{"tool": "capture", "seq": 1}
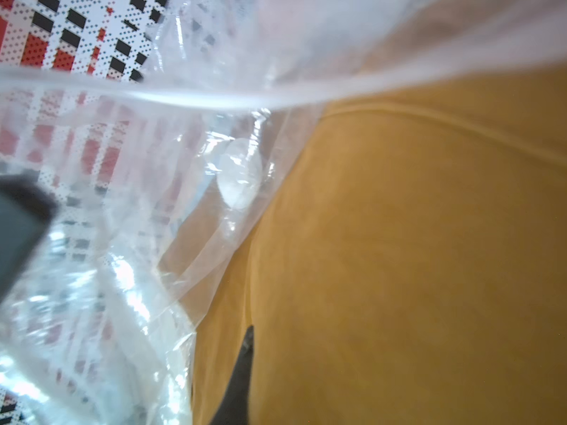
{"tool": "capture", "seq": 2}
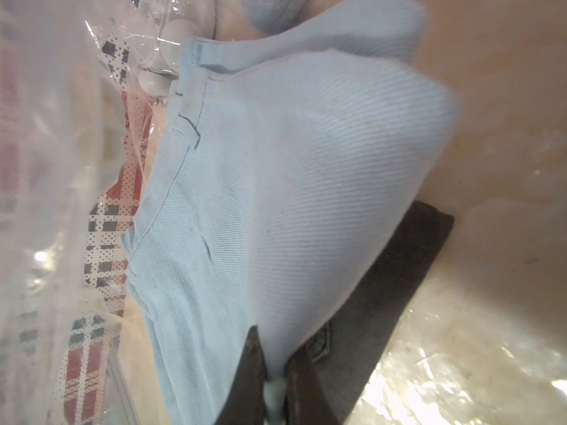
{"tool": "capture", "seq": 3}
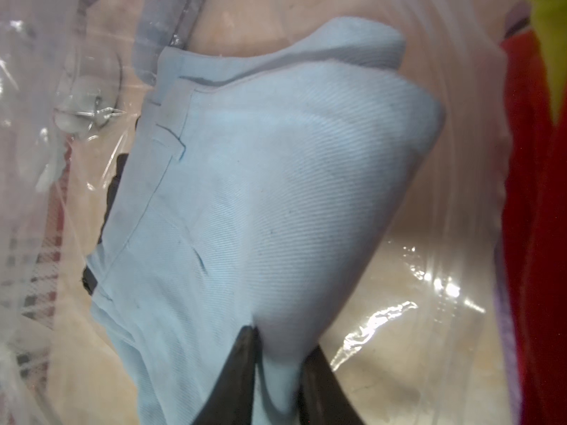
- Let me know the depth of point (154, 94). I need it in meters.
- Maybe 0.237 m.
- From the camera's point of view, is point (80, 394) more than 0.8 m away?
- Nope
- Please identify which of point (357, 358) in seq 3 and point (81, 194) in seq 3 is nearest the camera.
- Looks like point (357, 358) in seq 3.
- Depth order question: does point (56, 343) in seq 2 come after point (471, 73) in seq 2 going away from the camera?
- Yep
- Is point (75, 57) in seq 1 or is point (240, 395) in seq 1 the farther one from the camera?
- Point (75, 57) in seq 1.
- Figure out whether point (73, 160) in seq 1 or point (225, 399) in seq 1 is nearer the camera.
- That's point (225, 399) in seq 1.
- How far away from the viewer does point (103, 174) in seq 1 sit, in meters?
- 0.445 m, roughly.
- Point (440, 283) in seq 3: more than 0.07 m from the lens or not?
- Yep
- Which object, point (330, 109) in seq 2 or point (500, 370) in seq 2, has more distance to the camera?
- Point (500, 370) in seq 2 sits farther back.
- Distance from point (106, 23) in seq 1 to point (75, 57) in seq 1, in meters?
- approx 0.078 m
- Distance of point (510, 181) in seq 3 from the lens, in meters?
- 0.124 m or so.
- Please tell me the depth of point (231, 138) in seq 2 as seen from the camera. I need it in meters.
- 0.163 m from the camera.
